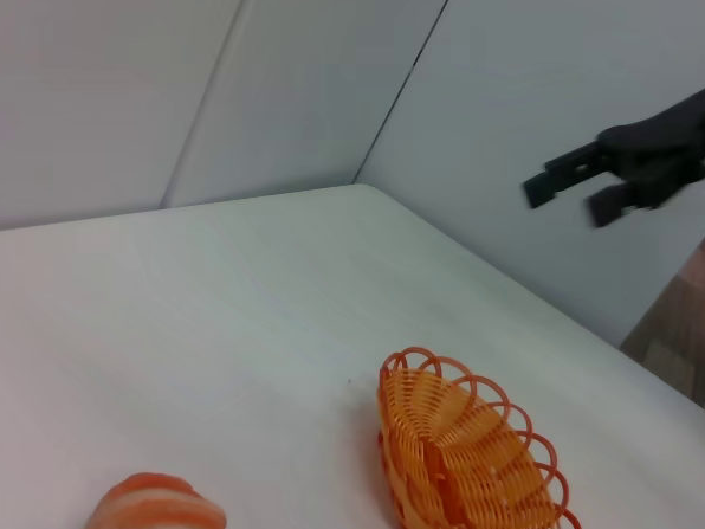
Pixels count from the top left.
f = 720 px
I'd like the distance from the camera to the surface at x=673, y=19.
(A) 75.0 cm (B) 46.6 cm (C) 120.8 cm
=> A
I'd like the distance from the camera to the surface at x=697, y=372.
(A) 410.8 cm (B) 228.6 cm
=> B
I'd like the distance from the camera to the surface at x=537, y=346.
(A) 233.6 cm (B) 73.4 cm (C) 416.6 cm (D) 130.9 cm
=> B
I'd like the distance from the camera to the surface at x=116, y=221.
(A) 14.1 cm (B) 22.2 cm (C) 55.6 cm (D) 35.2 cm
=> C
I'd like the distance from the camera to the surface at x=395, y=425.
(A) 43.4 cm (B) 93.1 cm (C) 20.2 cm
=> A
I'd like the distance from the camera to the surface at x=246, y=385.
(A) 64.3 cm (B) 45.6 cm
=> B
